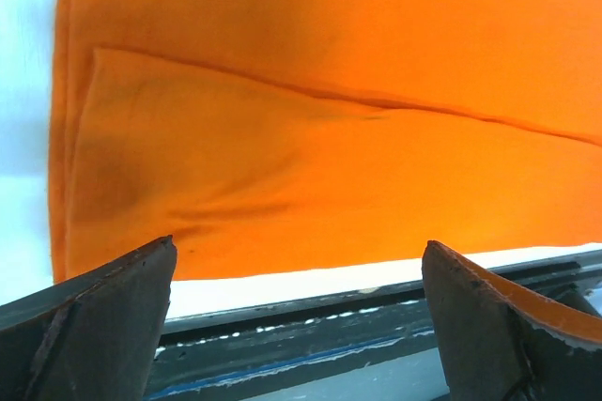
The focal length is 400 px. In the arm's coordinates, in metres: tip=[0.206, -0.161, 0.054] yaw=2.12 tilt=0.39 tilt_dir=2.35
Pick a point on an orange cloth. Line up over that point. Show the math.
Orange cloth: pixel (330, 107)
Where the gripper would land: (264, 167)
Error right in the picture: about 0.031 m
Error up in the picture: about 0.024 m
Picture right, in the arm's axes = (cos(yaw), sin(yaw)) = (cos(2.12), sin(2.12)) = (-0.522, 0.853)
Picture up, in the arm's axes = (-sin(yaw), cos(yaw)) = (-0.853, -0.522)
Move = error right * picture right + error up * picture up = 0.031 * (-0.522, 0.853) + 0.024 * (-0.853, -0.522) = (-0.037, 0.014) m
New position = tip + move = (0.206, -0.161) + (-0.037, 0.014) = (0.169, -0.147) m
Length of the move = sqrt((-0.037)^2 + 0.014^2) = 0.040 m
Lined up already (within 0.02 m)? 0.040 >= 0.02, so no
